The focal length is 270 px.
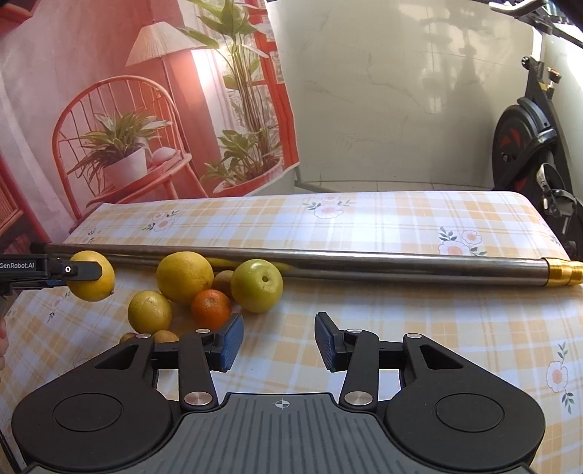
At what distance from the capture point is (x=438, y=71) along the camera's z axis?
2.756 ft

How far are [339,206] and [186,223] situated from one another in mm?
232

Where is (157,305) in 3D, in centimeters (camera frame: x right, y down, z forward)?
(-11.4, 4.7, 23.4)

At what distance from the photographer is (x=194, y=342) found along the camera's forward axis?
3.40 inches

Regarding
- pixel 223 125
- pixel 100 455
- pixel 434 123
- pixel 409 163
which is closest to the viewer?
pixel 100 455

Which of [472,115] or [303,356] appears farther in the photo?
[472,115]

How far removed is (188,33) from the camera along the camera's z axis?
2.013 feet

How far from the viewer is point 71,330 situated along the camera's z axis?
0.901 ft

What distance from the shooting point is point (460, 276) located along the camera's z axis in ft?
0.681

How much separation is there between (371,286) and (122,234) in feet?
1.370

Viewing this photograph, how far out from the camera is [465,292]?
0.689 ft

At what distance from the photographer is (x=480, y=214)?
28.6 cm

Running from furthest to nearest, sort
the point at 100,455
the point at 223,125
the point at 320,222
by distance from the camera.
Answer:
the point at 223,125
the point at 320,222
the point at 100,455

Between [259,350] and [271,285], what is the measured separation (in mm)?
57

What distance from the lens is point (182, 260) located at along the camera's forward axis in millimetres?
250

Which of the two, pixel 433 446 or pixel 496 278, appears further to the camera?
pixel 496 278

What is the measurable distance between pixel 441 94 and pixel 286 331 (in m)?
1.262

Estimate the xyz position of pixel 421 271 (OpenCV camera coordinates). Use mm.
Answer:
(127, 15, 219)

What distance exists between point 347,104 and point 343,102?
0.85 inches

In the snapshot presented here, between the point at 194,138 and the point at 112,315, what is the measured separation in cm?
70.5

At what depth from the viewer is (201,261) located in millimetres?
258

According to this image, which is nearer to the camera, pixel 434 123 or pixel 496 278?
pixel 496 278

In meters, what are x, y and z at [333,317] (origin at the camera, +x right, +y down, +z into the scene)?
(0.047, 0.054, 0.230)
